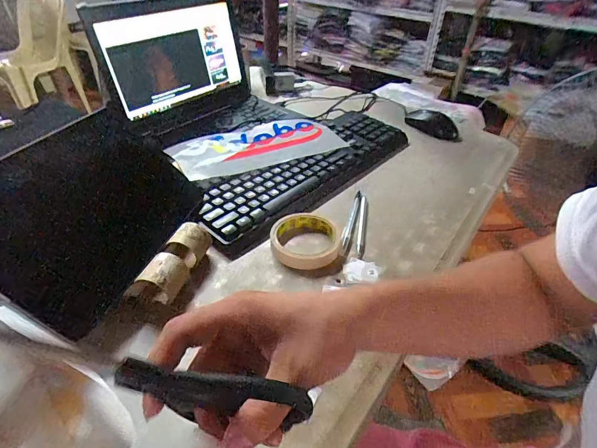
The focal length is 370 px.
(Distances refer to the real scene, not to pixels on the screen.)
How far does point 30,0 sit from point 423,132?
2127 mm

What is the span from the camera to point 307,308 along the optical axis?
221mm

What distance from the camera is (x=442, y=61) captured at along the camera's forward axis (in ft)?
7.846

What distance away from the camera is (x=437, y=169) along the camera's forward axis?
0.665 m

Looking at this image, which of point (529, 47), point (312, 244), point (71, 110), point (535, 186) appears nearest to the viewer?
point (312, 244)

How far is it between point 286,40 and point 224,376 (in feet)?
9.309

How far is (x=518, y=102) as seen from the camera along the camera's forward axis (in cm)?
230.0

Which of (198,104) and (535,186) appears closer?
(198,104)

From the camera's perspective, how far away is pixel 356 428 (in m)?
0.312

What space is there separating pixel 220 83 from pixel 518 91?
7.811 ft

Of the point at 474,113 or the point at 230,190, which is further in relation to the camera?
the point at 474,113

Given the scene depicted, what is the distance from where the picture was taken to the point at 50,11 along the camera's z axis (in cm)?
179.5

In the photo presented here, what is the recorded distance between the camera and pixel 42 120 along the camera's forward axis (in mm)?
1937

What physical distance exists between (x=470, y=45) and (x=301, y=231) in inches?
95.31

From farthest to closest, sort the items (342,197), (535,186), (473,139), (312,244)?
(535,186) > (473,139) > (342,197) > (312,244)

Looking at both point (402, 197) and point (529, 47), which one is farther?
point (529, 47)

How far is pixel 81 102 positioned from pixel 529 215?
7.453 feet

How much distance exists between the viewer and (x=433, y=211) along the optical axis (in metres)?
0.561

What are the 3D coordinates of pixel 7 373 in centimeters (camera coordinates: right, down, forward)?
(-25.5, 13.1, 32.3)

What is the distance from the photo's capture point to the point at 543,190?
39.65 inches

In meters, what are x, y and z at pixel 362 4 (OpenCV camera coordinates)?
(0.399, -1.380, 2.305)

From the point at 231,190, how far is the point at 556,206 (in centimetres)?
95.8

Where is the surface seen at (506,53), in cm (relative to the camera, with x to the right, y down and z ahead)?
(132.1, -108.1, 233.4)
